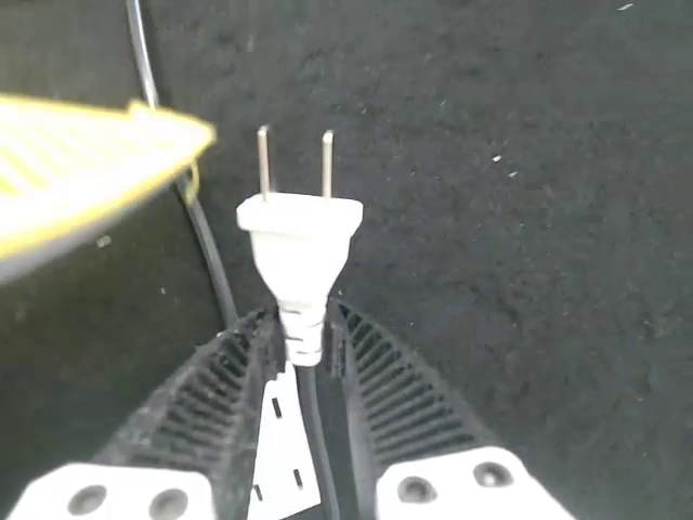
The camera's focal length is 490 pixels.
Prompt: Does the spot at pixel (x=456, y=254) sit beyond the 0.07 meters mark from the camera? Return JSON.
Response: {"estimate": true}

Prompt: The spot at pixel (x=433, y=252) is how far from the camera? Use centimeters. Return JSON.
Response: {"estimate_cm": 17.7}

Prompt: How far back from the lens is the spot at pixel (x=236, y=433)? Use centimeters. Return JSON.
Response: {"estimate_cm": 8.2}

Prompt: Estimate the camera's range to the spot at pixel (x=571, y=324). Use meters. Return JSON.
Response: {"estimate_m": 0.186}

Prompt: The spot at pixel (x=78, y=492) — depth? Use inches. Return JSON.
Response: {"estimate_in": 2.6}

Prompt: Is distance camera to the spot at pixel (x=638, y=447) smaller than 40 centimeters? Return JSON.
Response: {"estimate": true}

